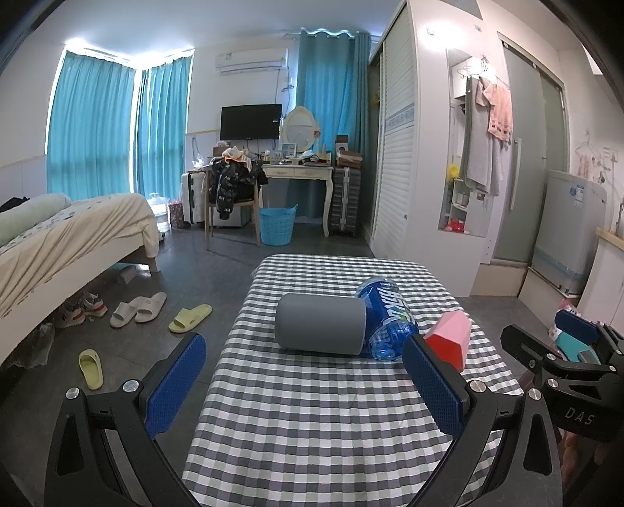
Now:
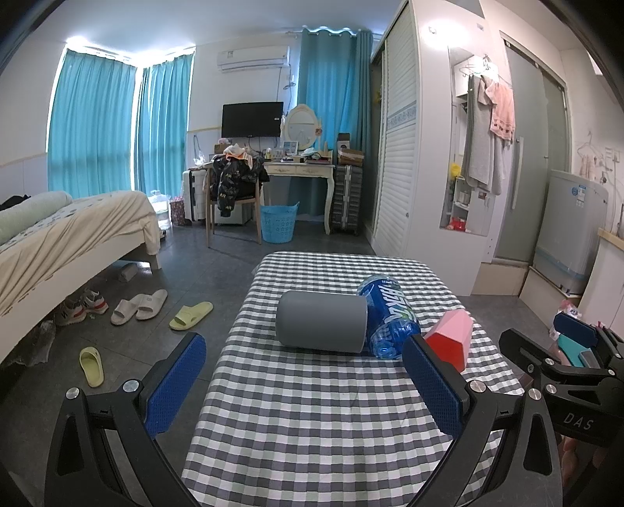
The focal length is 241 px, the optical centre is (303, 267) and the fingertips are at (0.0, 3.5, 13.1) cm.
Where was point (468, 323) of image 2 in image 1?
[467, 325]
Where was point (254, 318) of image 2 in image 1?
[253, 321]
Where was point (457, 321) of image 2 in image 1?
[455, 323]
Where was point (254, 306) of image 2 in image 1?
[253, 308]
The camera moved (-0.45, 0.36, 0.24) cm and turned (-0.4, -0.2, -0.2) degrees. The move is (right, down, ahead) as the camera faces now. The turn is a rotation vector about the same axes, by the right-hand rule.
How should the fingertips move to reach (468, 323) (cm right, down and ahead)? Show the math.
Same point in image 1: (467, 325)
Lens distortion: too large to triangulate
Estimated depth ~ 25.6 cm
Right of the camera ~ 21.8 cm
Down from the camera ~ 7.5 cm
From the fingertips = (right, down, depth) - fingertips = (21.8, 7.5, 25.6) - (0.0, 3.5, 13.1) = (21.8, 4.0, 12.5) cm
Between the fingers? no
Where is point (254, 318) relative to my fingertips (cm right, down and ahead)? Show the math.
Same point in image 1: (253, 321)
Lens distortion: small
With the camera's turn undone = (253, 321) rotated by (0.4, 0.2, 0.2) degrees = (254, 319)
Disparity in y = 319 - 318 = 1 px, too small to triangulate
Estimated depth ~ 34.0 cm
Right of the camera ~ -7.1 cm
Down from the camera ~ 7.5 cm
From the fingertips = (right, down, depth) - fingertips = (-7.1, 7.5, 34.0) - (0.0, 3.5, 13.1) = (-7.1, 4.0, 20.9) cm
Between the fingers? no
